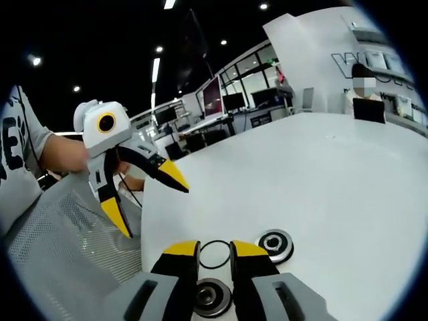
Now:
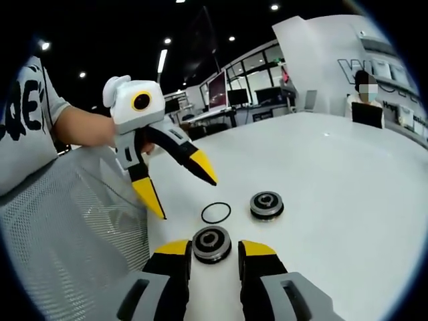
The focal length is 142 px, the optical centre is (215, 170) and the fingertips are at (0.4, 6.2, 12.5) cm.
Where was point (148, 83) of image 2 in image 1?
[111, 104]
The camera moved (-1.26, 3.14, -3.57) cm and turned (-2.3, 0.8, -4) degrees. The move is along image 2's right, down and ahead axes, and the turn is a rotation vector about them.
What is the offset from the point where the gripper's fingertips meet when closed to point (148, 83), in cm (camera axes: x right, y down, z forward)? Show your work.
Match in image 1: (111, 104)
Lens distortion: too large to triangulate
Depth ≈ 14.3 cm
Right of the camera ≈ -8.6 cm
Down from the camera ≈ -11.3 cm
Offset = (right, down, depth) - fingertips = (-8.6, -11.3, 14.3) - (0.4, 6.2, 12.5) = (-9.0, -17.5, 1.8) cm
If I closed now, would that point be between the fingertips? no
